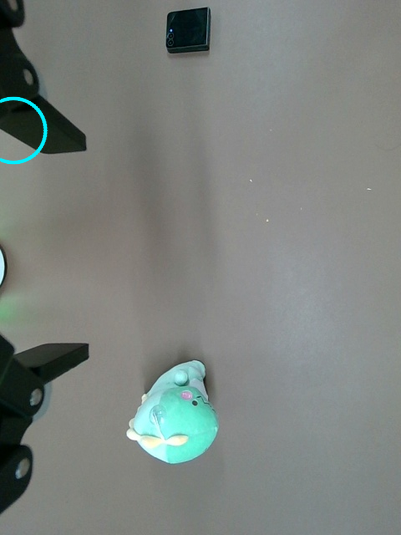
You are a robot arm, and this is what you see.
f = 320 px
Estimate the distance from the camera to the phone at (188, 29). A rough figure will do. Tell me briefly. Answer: Depth: 61cm.
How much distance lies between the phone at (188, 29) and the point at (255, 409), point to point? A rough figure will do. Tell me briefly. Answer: roughly 72cm
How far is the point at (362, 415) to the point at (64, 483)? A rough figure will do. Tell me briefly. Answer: Roughly 61cm in a straight line.
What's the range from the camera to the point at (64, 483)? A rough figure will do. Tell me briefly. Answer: Somewhere near 66cm.
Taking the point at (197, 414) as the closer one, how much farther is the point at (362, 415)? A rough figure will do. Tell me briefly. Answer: by 10cm
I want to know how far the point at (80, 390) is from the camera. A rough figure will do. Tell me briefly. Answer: Depth: 66cm.
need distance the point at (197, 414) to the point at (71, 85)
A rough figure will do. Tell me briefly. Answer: Somewhere around 68cm.
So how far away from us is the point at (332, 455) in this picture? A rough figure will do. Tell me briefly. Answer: About 56cm.
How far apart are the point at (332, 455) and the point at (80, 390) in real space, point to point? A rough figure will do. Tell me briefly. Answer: About 49cm apart.
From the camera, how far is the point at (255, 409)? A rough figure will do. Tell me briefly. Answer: Estimated at 59cm.
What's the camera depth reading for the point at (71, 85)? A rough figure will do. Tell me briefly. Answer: About 67cm from the camera.
